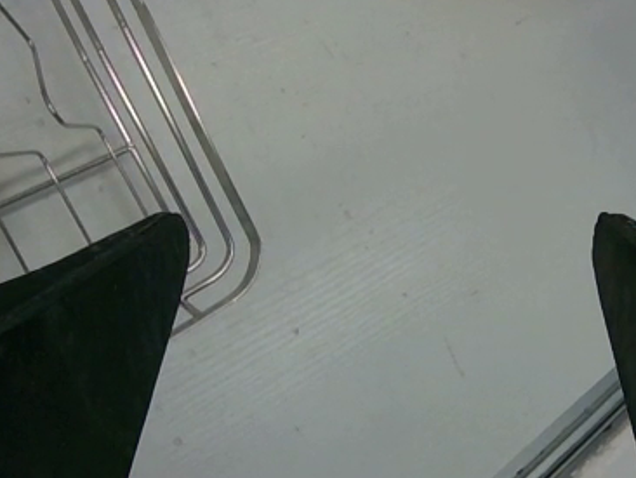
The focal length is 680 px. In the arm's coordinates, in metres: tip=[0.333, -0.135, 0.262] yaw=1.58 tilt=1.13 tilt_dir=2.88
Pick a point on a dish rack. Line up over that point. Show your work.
Dish rack: pixel (21, 6)
Where the gripper would land: (176, 257)
Offset right in the picture ≈ -0.086 m
Offset up in the picture ≈ 0.129 m
Picture right, in the arm's axes = (cos(yaw), sin(yaw)) = (cos(1.58), sin(1.58)) = (-0.009, 1.000)
Picture up, in the arm's axes = (-sin(yaw), cos(yaw)) = (-1.000, -0.009)
Move = offset right × picture right + offset up × picture up = -0.086 × (-0.009, 1.000) + 0.129 × (-1.000, -0.009) = (-0.128, -0.087) m
New position = tip + move = (0.333, -0.135) + (-0.128, -0.087) = (0.205, -0.222) m
Length of the move = √((-0.128)² + (-0.087)²) = 0.155 m
Lined up before the move (within 0.02 m)? 0.155 ≥ 0.02, so no
